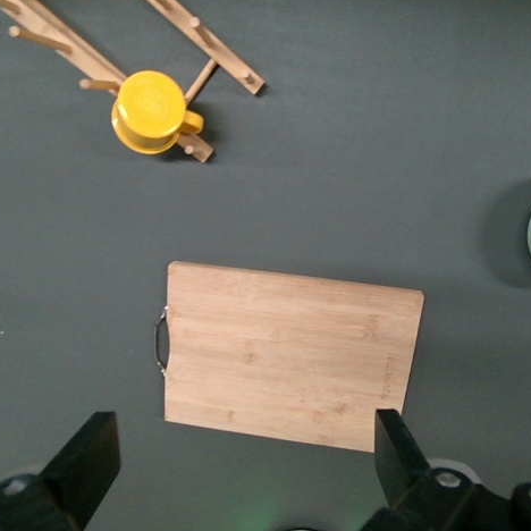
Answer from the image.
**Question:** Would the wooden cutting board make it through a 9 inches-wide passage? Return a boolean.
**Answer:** False

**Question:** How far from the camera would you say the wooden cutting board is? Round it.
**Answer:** 23 inches.

